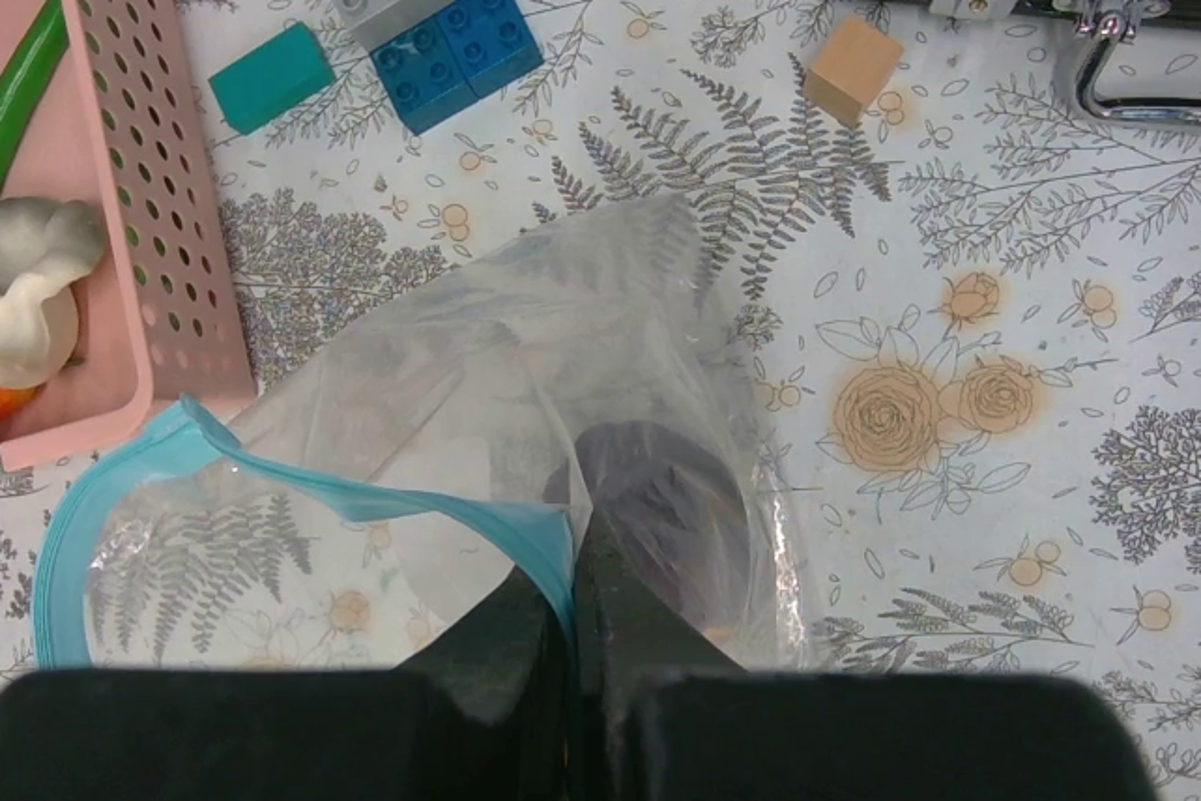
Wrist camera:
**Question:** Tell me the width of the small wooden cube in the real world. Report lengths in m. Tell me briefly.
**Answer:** Around 0.027 meters across.

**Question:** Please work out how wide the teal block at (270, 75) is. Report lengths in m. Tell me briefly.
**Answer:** 0.028 meters or so.

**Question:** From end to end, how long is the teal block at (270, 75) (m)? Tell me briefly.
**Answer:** Maybe 0.052 meters.

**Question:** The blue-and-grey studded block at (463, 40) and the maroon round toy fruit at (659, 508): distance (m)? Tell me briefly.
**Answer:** About 0.204 meters.

